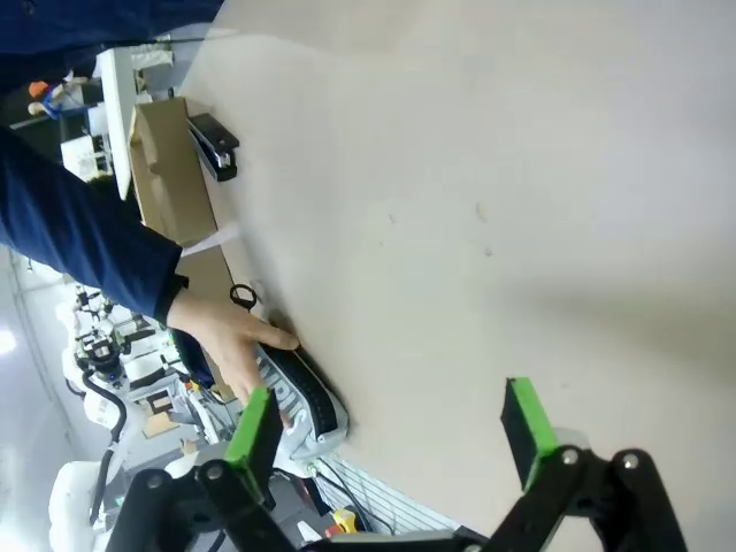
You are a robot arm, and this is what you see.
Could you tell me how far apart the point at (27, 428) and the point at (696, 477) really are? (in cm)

492.8 cm.

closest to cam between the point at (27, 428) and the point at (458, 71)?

The point at (458, 71).

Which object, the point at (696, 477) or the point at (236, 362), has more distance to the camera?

The point at (236, 362).

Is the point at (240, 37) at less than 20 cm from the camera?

No.

